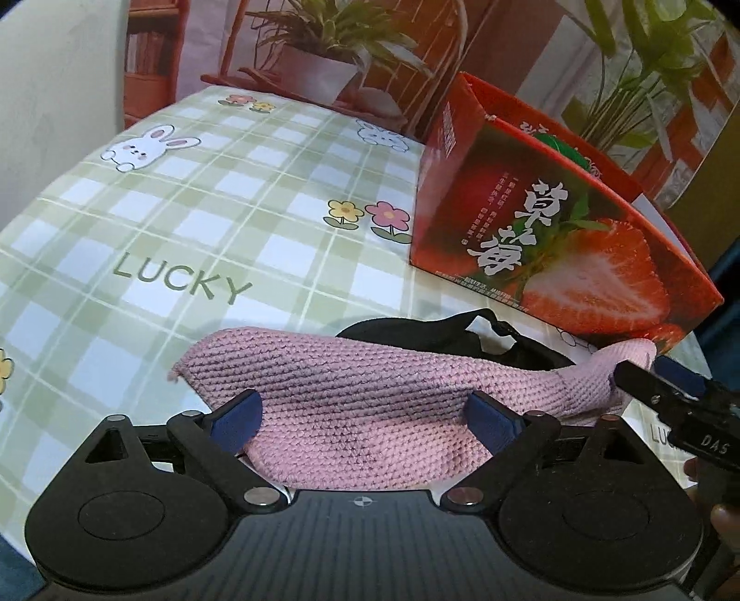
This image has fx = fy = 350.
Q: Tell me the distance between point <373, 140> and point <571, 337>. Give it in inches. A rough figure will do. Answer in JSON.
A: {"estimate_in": 12}
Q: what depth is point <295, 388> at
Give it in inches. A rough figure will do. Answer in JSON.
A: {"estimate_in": 5}
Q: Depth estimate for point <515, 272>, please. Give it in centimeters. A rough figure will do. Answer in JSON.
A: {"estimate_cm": 23}
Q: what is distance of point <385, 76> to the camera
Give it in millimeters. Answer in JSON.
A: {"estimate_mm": 461}
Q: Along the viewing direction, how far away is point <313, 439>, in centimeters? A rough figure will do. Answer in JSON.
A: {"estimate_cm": 13}
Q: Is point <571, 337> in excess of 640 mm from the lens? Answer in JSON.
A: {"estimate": false}
